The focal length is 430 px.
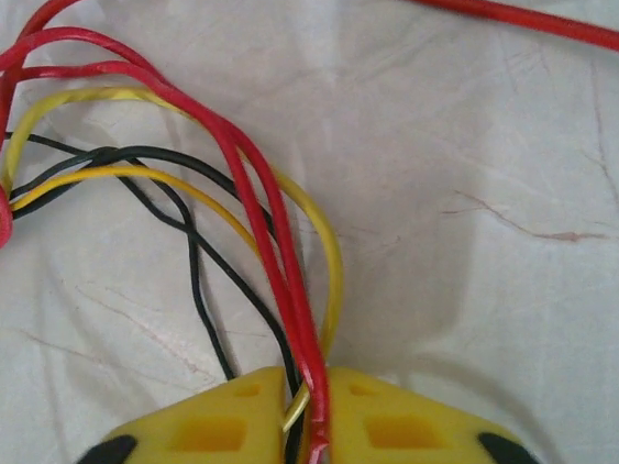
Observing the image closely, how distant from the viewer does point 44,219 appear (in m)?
0.114

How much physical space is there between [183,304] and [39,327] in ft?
0.145

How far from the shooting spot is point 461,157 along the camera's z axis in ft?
0.299

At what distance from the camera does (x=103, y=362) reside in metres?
0.111

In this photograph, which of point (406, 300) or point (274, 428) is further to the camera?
point (406, 300)

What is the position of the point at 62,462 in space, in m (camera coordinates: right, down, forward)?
(-0.067, 0.062, 0.114)

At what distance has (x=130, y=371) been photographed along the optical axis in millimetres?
109

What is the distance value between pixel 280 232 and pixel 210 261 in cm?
2.7

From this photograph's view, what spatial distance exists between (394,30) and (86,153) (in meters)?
0.079

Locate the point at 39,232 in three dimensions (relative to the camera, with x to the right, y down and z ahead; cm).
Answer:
(-7.3, 0.0, 11.4)

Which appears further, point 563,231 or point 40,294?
point 40,294

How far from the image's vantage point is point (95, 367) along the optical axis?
4.39 inches

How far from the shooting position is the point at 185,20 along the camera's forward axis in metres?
0.103

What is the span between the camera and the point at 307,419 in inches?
3.58

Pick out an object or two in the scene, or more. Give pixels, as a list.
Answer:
- black cable (196, 287)
- yellow cable (329, 250)

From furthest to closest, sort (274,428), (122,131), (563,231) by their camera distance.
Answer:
(122,131), (563,231), (274,428)

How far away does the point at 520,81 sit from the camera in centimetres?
8.8

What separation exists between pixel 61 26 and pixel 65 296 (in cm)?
7.1
